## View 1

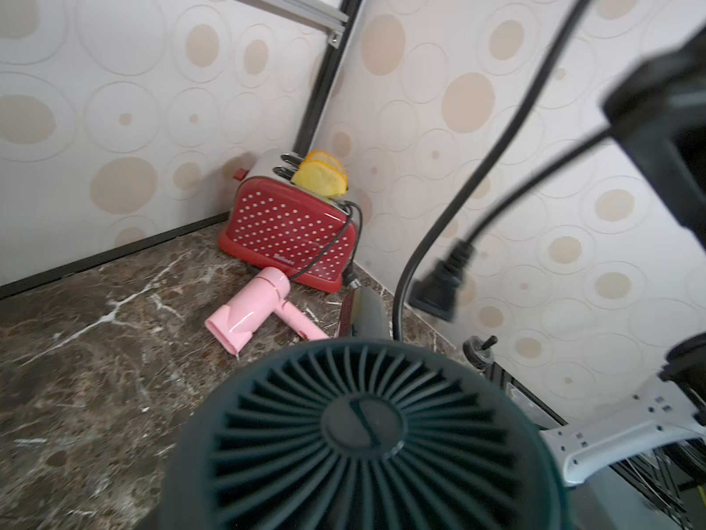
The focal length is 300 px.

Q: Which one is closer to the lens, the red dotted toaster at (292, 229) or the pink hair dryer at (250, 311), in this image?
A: pink hair dryer
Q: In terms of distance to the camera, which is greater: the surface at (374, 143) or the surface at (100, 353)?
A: surface at (374, 143)
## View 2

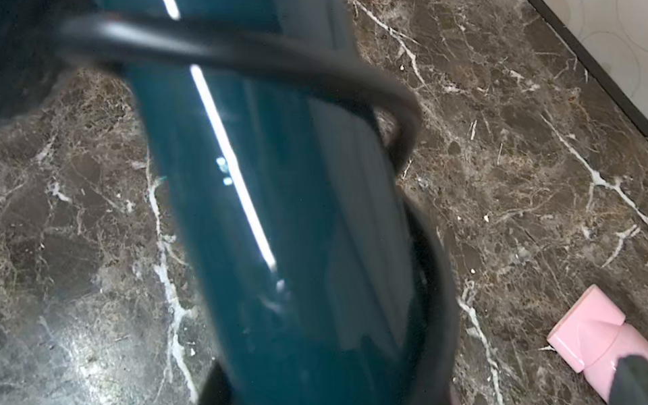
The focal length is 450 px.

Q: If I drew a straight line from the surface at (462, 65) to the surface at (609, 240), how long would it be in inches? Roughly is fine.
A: 11
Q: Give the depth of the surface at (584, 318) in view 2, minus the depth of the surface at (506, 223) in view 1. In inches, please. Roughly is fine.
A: -10
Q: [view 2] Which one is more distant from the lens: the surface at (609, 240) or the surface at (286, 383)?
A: surface at (609, 240)
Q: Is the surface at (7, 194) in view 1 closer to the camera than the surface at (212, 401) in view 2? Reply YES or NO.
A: NO.
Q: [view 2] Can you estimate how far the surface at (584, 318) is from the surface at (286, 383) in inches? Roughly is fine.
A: 17
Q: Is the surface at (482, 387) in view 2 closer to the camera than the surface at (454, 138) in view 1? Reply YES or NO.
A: YES.
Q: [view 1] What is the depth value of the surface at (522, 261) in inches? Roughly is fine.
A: 27
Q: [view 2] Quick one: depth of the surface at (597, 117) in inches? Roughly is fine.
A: 20
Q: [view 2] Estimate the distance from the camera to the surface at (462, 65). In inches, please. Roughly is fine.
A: 22
